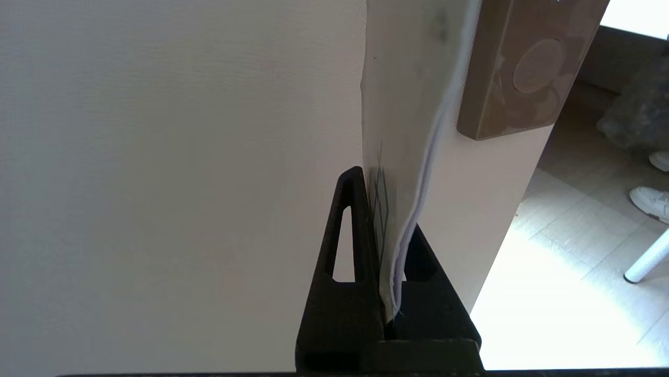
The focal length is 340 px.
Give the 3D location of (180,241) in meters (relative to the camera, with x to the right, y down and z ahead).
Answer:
(-0.120, 0.039, 0.266)

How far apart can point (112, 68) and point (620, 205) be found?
63.37 inches

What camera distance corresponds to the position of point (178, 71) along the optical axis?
0.608ft

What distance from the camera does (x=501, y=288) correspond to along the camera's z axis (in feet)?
3.598

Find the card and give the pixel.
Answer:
[408,104]

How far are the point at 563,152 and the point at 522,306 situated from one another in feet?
2.646

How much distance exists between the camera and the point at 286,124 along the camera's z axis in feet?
0.741

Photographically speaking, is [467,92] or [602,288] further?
[602,288]

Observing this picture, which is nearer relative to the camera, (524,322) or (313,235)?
(313,235)

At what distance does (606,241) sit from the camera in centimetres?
116.8

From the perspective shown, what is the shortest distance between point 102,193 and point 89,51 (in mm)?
93

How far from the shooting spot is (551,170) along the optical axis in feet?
4.661

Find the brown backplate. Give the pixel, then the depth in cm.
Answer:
[517,68], 21.2 cm

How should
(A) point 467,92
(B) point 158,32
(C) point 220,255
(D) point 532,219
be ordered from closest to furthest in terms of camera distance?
(B) point 158,32, (A) point 467,92, (C) point 220,255, (D) point 532,219

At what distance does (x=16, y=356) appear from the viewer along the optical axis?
29.9cm

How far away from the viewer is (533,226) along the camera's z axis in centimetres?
124.4

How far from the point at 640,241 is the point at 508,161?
125.2 centimetres

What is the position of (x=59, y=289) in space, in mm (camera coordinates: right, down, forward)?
(-214, 77, 264)

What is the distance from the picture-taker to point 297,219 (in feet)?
0.939
